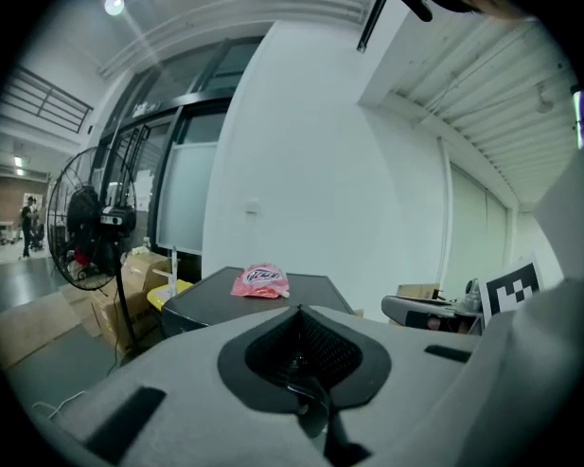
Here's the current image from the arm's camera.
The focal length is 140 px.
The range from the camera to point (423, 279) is 43.4 inches.
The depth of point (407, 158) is 41.2 inches.
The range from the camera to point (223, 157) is 39.3 inches.
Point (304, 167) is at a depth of 40.3 inches.
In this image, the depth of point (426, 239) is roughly 42.7 inches.
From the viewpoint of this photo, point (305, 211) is 40.8 inches away.
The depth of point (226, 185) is 40.1 inches.
